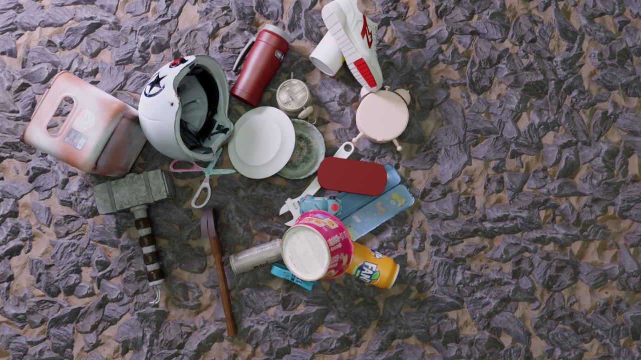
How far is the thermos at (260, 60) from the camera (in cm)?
117.7
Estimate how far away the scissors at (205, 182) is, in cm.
118.7
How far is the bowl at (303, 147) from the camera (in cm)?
118.2
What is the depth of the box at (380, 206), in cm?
118.8
